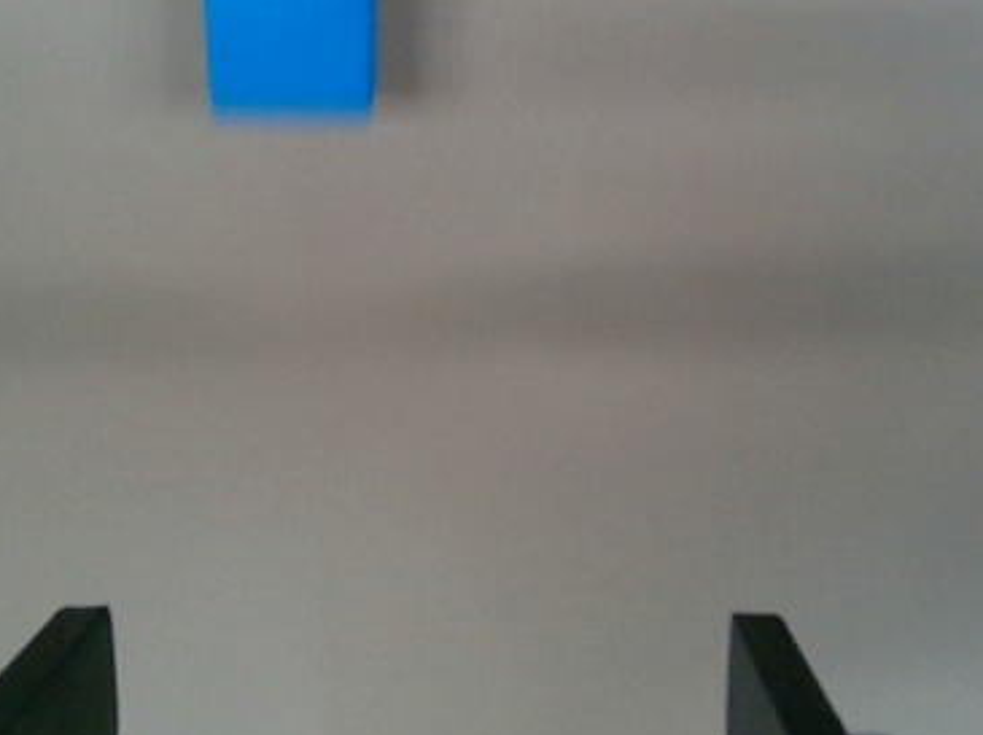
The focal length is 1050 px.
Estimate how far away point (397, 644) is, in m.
0.446
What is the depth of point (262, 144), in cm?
36.6
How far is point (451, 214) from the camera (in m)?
0.379
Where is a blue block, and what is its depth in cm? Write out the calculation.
Pixel: (289, 1)
Endpoints: (208, 28), (375, 28)
Size in the image = 375 − 208 = 167 px
Real size ≈ 4.8 cm
Distance = focal length × real size / size in the image = 1050 × 4.8 / 167 = 30.2 cm
